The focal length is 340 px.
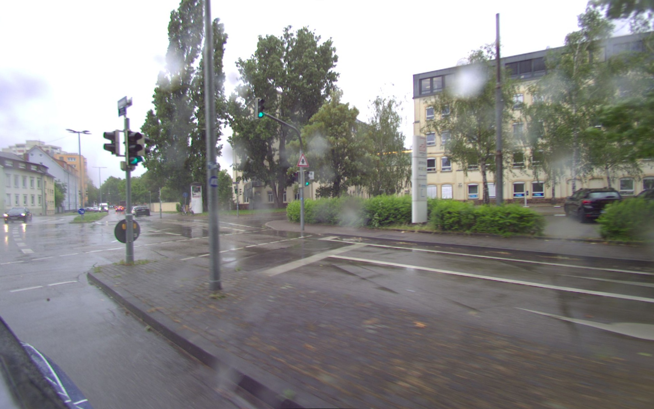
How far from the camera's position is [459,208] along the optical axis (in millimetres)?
13801

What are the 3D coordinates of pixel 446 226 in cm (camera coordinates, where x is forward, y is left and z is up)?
(1416, -518, -94)

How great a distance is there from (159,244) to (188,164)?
39243 millimetres

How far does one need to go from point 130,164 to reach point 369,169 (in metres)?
24.4

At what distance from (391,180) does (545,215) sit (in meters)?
24.0

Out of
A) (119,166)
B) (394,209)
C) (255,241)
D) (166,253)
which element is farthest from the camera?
(394,209)

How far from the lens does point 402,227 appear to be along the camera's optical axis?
15781mm

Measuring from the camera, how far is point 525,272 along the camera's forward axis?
470 inches

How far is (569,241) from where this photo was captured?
10.7 m

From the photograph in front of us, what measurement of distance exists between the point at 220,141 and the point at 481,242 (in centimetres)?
4802

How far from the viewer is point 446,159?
2353 cm

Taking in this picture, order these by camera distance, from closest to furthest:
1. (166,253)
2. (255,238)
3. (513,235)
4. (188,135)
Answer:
(166,253)
(513,235)
(255,238)
(188,135)

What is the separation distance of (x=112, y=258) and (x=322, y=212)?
11.5 meters

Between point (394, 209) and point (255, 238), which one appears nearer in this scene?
point (255, 238)

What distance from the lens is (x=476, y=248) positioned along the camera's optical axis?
1097 centimetres

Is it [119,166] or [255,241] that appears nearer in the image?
[119,166]

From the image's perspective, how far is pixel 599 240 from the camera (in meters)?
10.3

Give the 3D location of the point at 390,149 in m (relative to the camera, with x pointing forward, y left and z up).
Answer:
(37.97, -7.61, 5.82)

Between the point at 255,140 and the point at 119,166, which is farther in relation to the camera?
the point at 255,140

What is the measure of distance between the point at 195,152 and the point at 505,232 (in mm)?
46295

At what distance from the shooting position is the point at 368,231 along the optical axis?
51.0 feet

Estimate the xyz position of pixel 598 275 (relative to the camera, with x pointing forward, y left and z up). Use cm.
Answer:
(1067, -870, -221)

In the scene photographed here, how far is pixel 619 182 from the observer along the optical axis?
39237 mm
